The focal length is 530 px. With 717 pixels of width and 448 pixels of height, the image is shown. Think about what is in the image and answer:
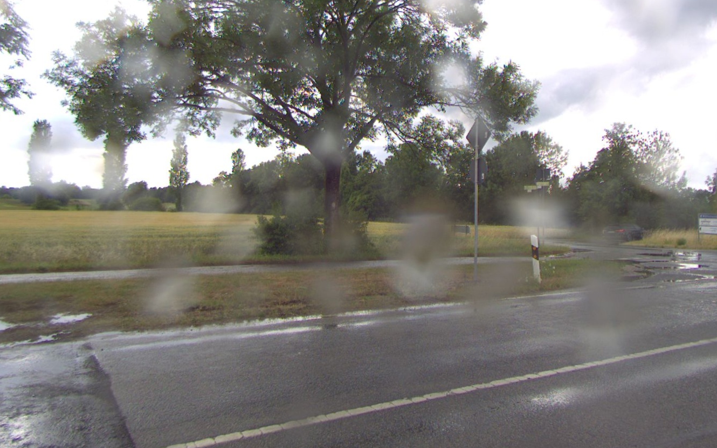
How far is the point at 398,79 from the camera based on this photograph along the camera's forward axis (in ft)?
59.1

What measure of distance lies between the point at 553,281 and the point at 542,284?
0.52 metres

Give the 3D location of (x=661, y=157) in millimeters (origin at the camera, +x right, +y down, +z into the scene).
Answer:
(30031, -6396, 53040)

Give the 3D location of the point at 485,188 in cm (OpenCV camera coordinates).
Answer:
(1538, -411, 6423)

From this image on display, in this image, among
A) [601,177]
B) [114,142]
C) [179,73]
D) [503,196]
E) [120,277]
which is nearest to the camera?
[120,277]

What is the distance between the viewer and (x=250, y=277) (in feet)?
33.6

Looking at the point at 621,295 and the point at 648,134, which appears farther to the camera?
the point at 648,134

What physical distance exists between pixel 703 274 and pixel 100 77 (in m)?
16.8

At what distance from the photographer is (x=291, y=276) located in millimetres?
10522

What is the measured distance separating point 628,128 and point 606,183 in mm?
6245

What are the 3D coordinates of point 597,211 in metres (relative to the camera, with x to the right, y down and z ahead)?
(24.06, -1.31, 54.11)

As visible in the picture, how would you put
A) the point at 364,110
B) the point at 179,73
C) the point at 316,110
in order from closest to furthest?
1. the point at 179,73
2. the point at 316,110
3. the point at 364,110

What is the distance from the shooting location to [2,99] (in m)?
16.1

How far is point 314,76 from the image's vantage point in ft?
54.9

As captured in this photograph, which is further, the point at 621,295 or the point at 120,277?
the point at 120,277

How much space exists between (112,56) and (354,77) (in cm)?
865

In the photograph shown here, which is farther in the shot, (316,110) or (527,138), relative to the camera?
(527,138)

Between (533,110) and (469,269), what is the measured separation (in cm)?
940

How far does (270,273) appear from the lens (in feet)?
35.1

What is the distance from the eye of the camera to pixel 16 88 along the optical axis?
51.1 feet

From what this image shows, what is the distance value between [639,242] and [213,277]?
2919cm

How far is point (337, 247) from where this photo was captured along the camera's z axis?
17.5 metres

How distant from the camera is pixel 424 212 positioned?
74.6 metres
